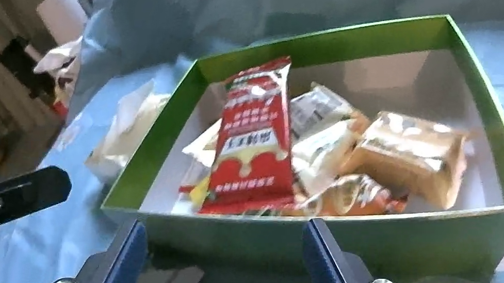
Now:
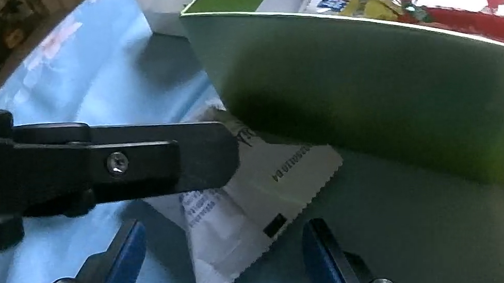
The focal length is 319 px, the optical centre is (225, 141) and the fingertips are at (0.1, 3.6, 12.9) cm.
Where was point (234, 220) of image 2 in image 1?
out of view
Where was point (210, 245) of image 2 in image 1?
out of view
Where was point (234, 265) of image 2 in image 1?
out of view
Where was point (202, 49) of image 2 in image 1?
[119, 222]
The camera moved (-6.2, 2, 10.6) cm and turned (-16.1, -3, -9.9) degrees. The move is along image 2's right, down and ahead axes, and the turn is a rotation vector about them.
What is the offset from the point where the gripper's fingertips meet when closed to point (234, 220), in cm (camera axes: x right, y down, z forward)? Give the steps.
Match in image 1: out of view, so can't triangulate
Estimated depth ≈ 11.4 cm
Right of the camera = (x − centre x) × depth / focal length = (234 − 225) × 11.4 / 319 = 0.3 cm
Down from the camera = (y − centre y) × depth / focal length = (220 − 141) × 11.4 / 319 = 2.8 cm
Offset = (right, down, depth) − fingertips = (0.3, 2.8, 11.4) − (0.1, 3.6, 12.9) = (0.2, -0.8, -1.5) cm
Between the fingers? maybe
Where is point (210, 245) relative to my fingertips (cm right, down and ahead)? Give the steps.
Match in image 1: out of view, so can't triangulate
Estimated depth ≈ 11.0 cm
Right of the camera = (x − centre x) × depth / focal length = (210 − 225) × 11.0 / 319 = -0.5 cm
Down from the camera = (y − centre y) × depth / focal length = (245 − 141) × 11.0 / 319 = 3.6 cm
Offset = (right, down, depth) − fingertips = (-0.5, 3.6, 11.0) − (0.1, 3.6, 12.9) = (-0.6, 0.0, -1.9) cm
Between the fingers? yes
